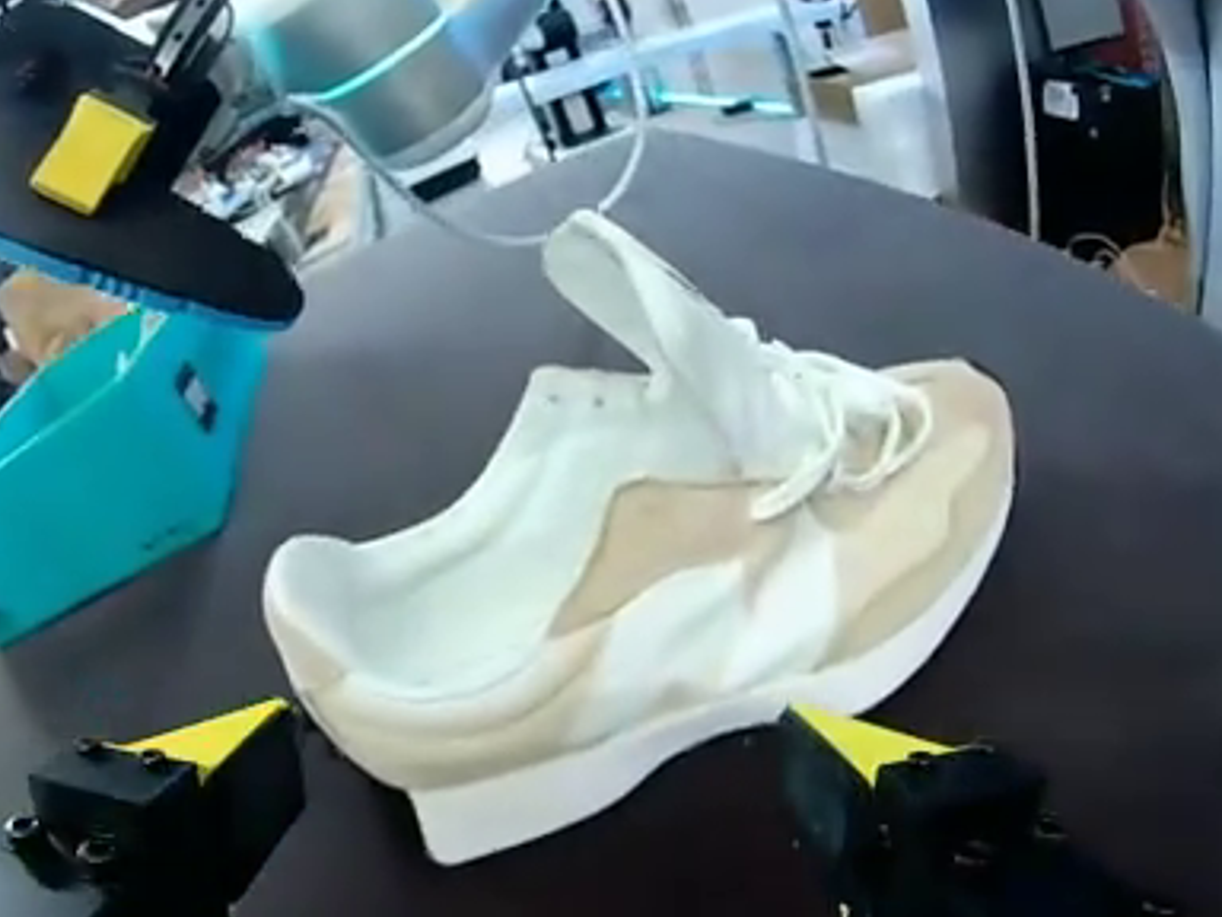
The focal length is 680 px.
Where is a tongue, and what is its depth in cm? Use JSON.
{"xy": [708, 361], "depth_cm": 15.4}
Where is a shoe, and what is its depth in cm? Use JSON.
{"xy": [743, 530], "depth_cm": 17.5}
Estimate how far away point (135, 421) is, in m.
0.408
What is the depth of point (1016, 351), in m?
0.312
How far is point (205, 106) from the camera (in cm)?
22.1
